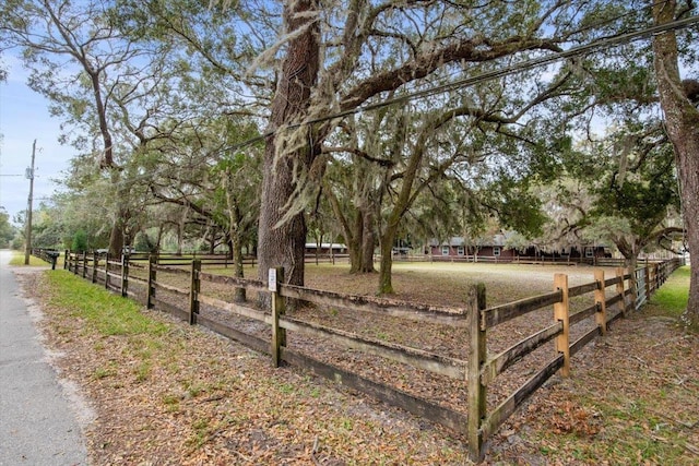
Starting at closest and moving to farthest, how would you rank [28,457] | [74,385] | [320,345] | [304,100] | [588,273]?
[28,457] < [74,385] < [320,345] < [304,100] < [588,273]

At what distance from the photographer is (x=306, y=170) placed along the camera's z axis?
643 centimetres

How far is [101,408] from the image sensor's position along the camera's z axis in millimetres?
3041

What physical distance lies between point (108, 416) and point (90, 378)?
111 centimetres

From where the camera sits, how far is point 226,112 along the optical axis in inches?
396

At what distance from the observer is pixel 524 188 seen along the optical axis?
463 inches

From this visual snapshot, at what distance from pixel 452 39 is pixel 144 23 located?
7227 mm

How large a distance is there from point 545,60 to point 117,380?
5212mm

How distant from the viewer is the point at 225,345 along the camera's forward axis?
15.4ft

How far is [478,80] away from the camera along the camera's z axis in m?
4.00

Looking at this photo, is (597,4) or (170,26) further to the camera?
(170,26)

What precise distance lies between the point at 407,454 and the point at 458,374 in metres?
0.63

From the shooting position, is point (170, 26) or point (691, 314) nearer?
point (691, 314)

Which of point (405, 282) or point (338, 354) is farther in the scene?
point (405, 282)

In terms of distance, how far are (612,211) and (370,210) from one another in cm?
757

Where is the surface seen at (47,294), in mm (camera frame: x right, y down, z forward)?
(-7842, 1588, 9297)

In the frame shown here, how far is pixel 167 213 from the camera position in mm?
26172

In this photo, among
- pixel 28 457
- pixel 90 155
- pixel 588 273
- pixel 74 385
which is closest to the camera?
pixel 28 457

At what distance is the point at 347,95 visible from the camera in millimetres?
6520

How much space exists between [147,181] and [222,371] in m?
12.2

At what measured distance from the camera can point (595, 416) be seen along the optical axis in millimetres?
3043

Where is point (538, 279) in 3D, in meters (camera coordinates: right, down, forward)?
(8.82, 2.19, 16.67)

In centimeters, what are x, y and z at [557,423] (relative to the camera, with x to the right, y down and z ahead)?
(165, 151, 283)
